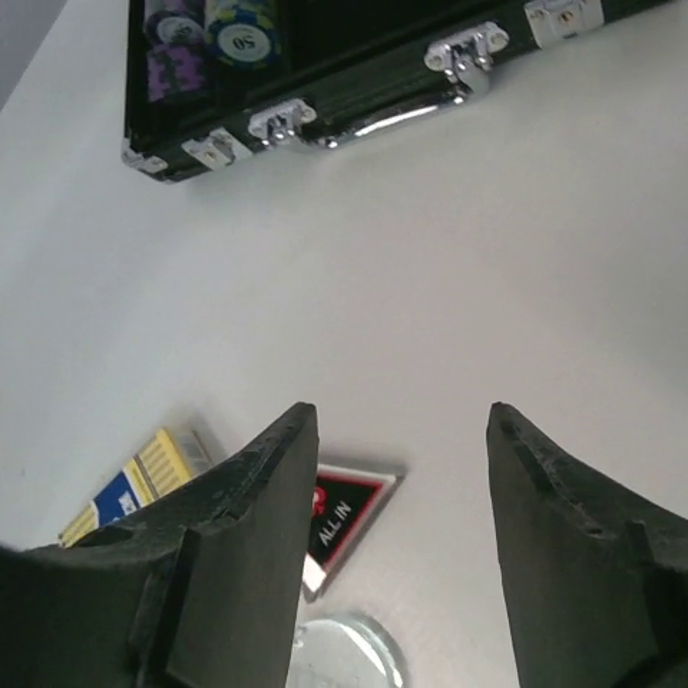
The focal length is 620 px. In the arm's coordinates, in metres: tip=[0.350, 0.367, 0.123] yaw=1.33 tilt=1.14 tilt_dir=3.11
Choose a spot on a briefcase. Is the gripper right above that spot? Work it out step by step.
Briefcase: at (288, 65)
Going straight down, the gripper lands at: (527, 437)
Error right in the picture ≈ -0.109 m
Error up in the picture ≈ 0.191 m
Picture right, in the arm's axes = (cos(yaw), sin(yaw)) = (cos(1.33), sin(1.33)) = (0.238, 0.971)
Picture up, in the arm's axes = (-sin(yaw), cos(yaw)) = (-0.971, 0.238)
Move = error right * picture right + error up * picture up = -0.109 * (0.238, 0.971) + 0.191 * (-0.971, 0.238) = (-0.211, -0.060) m
Goal = tip + move = (0.350, 0.367) + (-0.211, -0.060) = (0.139, 0.307) m
Distance to move = sqrt((-0.211)^2 + (-0.060)^2) = 0.219 m
Lined up (within 0.02 m)? 0.219 >= 0.02, so no
